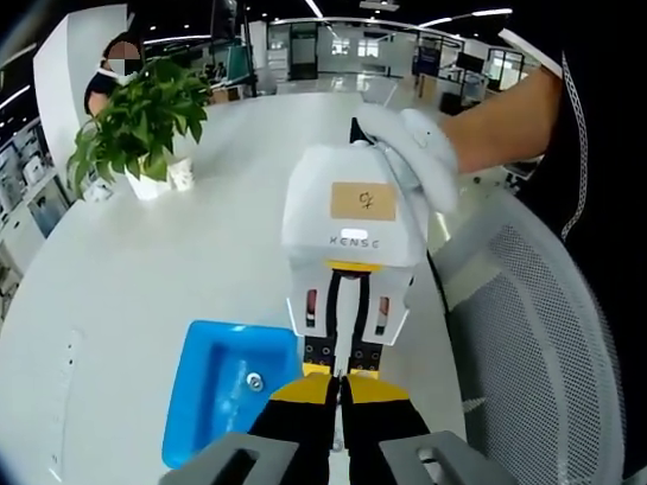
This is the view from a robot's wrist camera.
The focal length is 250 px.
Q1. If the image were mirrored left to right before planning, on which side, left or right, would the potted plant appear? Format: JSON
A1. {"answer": "right"}

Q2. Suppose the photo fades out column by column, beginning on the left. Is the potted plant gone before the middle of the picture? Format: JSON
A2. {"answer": "yes"}

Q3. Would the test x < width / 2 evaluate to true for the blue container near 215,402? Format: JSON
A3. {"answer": "yes"}

